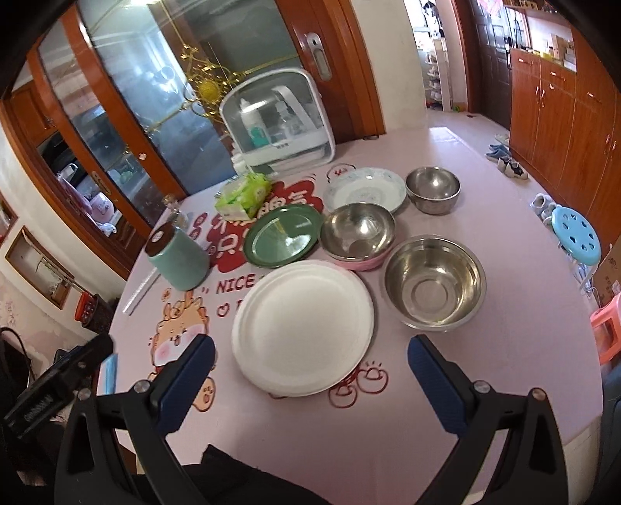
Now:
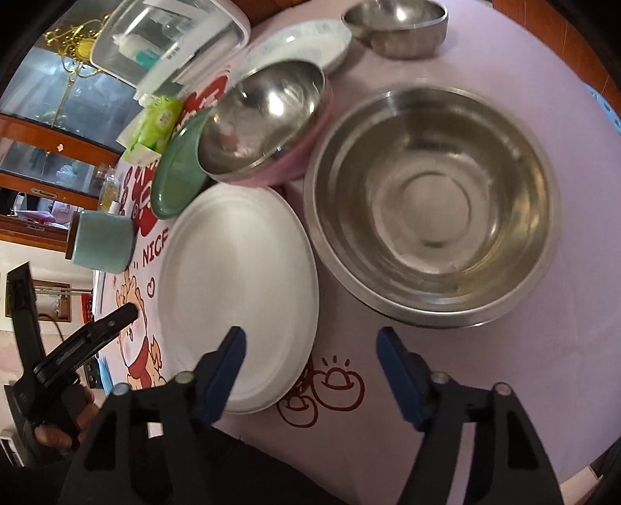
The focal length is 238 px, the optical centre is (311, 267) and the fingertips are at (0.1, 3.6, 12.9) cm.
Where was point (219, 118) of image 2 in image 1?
[333, 223]
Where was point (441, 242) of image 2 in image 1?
[432, 310]
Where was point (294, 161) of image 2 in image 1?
[372, 262]
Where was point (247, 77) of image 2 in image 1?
[353, 204]
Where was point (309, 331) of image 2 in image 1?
[362, 350]
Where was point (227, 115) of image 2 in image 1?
[337, 223]
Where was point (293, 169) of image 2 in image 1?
[368, 266]
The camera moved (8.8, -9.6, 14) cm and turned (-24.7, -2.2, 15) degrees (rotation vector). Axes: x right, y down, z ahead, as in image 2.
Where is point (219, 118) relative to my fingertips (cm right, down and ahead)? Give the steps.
In image 1: (333, 223)
Lens distortion: too large to triangulate
Depth ~ 17.1 cm
Right of the camera ~ -8.2 cm
Down from the camera ~ -13.4 cm
From the fingertips = (right, down, depth) - fingertips = (-8.2, -13.4, 17.1) - (0.1, 3.6, 12.9) = (-8.3, -17.0, 4.2) cm
Between the fingers? no
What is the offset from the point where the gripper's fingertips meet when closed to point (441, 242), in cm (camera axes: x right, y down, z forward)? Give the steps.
In image 1: (432, 310)
Lens distortion: noticeable, but triangulation still works here
Without the rotation = (432, 310) rotated by (24.7, 2.2, -15) degrees = (443, 170)
Shift in y = 170 - 242 = -72 px
Pixels from centre = 170 - 267 = -97 px
Depth = (focal length * move down - pixels from centre * move ahead) / shift = (238 * (-9.6) - (-97) * 14) / (-72) = (-2284.8 - (-1358)) / (-72) = -926.8 / (-72) = 12.9 cm
Right of the camera ~ 8.0 cm
Down from the camera ~ -1.5 cm
From the fingertips = (right, down, depth) - fingertips = (8.0, -1.5, 12.9) - (0.1, 3.6, 12.9) = (7.9, -5.1, 0.0) cm
Between the fingers? no
